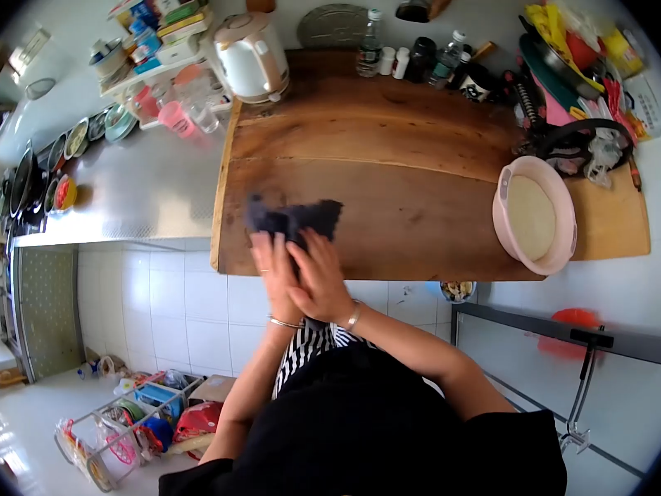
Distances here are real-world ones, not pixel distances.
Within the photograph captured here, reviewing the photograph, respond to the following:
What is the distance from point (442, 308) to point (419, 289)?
0.20m

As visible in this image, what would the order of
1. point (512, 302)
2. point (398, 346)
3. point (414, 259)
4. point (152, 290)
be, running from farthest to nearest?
point (152, 290)
point (512, 302)
point (414, 259)
point (398, 346)

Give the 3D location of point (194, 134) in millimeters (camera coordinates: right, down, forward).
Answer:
(-422, -359, 653)

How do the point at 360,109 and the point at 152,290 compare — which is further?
the point at 152,290

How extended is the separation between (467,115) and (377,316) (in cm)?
63.9

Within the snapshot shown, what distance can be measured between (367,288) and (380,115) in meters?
1.33

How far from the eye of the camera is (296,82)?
60.7cm

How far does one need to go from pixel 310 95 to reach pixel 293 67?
0.13 metres

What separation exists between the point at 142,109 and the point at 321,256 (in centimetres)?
80.9

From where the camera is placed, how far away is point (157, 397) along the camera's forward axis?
0.89 meters

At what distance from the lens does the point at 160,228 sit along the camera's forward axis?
4.299 feet

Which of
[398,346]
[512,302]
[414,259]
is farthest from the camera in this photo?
[512,302]

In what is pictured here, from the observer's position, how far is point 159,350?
126.1cm

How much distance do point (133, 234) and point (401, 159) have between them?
1.58m

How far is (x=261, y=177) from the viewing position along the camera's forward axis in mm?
572

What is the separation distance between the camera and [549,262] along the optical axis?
1.654 ft

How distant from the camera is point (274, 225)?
1.174 feet

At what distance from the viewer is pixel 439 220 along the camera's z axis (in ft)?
1.88

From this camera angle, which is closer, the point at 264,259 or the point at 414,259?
the point at 264,259

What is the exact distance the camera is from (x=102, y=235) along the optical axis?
3.934 feet

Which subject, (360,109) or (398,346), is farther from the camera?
(360,109)

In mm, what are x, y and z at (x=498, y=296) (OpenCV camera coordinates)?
(855, 242, 1072)

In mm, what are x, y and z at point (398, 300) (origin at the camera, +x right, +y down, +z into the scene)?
(370, 283, 1320)
